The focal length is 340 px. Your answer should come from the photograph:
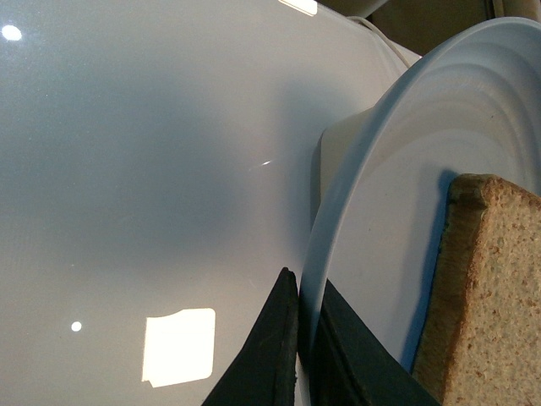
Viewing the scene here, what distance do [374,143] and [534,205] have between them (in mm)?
130

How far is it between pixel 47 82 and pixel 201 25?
0.188 m

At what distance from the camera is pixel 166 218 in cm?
34.6

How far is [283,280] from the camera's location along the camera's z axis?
0.089 metres

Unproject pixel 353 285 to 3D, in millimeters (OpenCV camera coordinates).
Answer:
(30, 27, 119)

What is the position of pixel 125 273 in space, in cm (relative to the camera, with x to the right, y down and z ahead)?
(-13.7, 6.2, 31.7)

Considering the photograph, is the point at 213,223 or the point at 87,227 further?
the point at 213,223

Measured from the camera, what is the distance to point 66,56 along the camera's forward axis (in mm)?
320

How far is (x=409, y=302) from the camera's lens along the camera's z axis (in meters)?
0.134

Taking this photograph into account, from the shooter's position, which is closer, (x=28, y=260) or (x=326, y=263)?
(x=326, y=263)

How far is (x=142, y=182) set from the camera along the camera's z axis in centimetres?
34.0

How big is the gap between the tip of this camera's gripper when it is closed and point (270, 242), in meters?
0.305

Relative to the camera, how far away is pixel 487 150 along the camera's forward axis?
162 millimetres

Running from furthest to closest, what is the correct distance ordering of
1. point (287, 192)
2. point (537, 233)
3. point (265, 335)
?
point (287, 192), point (537, 233), point (265, 335)

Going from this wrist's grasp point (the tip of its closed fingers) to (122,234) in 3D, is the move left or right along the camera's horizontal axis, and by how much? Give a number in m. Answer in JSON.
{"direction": "left", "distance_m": 0.150}

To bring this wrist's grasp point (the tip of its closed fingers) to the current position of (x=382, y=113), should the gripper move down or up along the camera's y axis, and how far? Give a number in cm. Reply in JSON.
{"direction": "up", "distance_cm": 4.6}

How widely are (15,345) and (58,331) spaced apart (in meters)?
0.029

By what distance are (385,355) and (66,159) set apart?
12.84 inches

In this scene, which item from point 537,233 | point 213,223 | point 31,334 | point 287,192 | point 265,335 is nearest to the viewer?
point 265,335

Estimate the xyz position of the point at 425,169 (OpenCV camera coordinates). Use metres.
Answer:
(0.064, -0.016, 0.139)

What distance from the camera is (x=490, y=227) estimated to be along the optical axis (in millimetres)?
144

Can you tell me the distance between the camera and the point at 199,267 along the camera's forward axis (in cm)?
35.6

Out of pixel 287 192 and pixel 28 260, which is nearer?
pixel 28 260

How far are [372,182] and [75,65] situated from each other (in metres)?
0.329

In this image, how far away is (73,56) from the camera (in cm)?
32.3

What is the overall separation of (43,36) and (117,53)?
2.52 inches

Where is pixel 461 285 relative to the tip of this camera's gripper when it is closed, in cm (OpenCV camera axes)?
(6.7, 1.0, 3.2)
